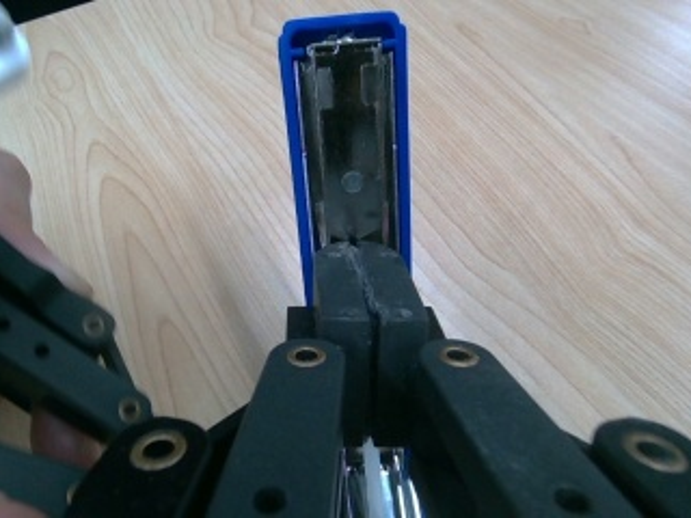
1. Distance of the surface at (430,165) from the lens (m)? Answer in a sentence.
The distance from the camera to the surface at (430,165) is 0.226 m.
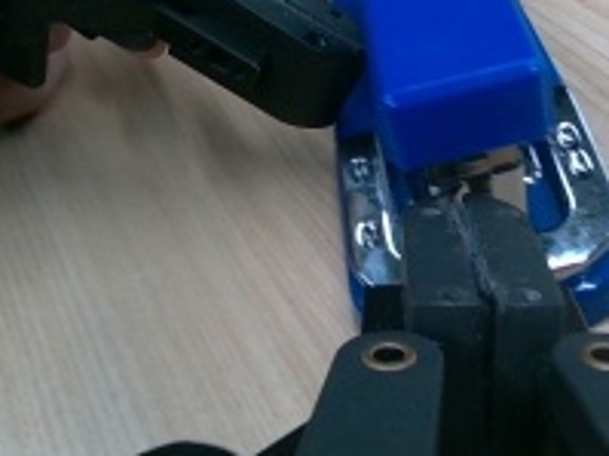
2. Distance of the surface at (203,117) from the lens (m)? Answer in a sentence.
The distance from the camera to the surface at (203,117) is 0.195 m.
